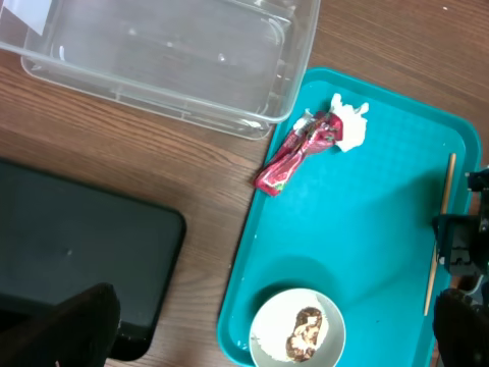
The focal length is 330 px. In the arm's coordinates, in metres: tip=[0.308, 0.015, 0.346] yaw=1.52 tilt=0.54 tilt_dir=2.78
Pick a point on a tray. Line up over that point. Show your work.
Tray: at (379, 234)
Spot straight below the gripper: (229, 224)
Error right in the picture: about 0.212 m
Error up in the picture: about -0.017 m
Picture right, in the arm's axes = (cos(yaw), sin(yaw)) = (cos(1.52), sin(1.52)) = (0.051, 0.999)
Picture up, in the arm's axes = (-sin(yaw), cos(yaw)) = (-0.999, 0.051)
Move = error right * picture right + error up * picture up = 0.212 * (0.051, 0.999) + (-0.017) * (-0.999, 0.051) = (0.028, 0.211) m
Goal = tip + move = (0.308, 0.015) + (0.028, 0.211) = (0.336, 0.226) m
Distance to move = sqrt(0.028^2 + 0.211^2) = 0.213 m
Lined up before the move (within 0.02 m)? 0.213 >= 0.02, so no
